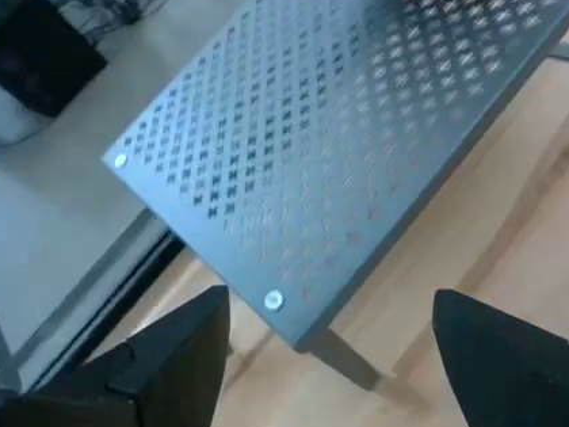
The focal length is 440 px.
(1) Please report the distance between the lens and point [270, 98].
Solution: approximately 0.276 m
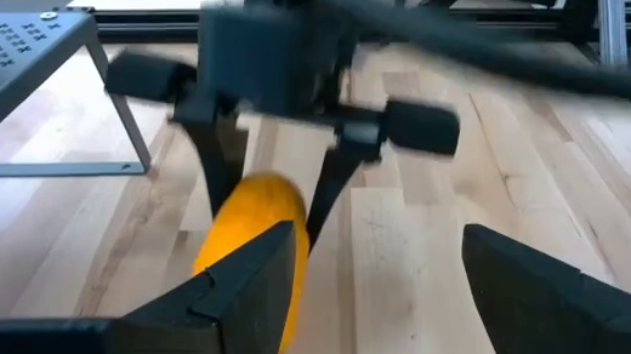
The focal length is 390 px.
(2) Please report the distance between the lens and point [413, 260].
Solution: approximately 0.274 m
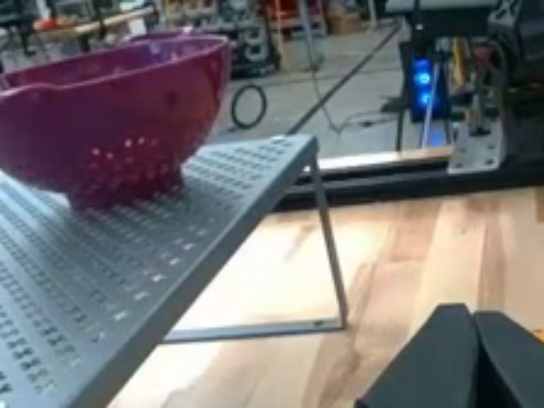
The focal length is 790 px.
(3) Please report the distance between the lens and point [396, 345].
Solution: approximately 0.507 m
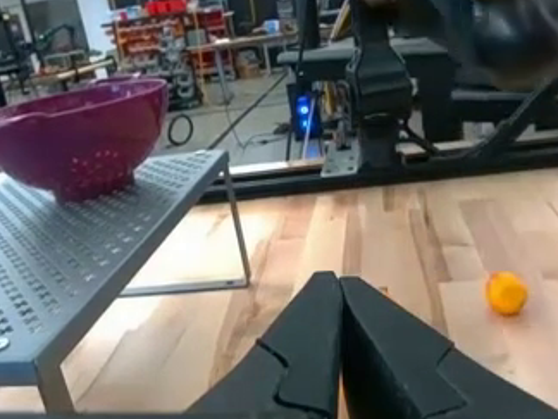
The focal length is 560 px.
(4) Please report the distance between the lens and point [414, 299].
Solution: approximately 0.477 m
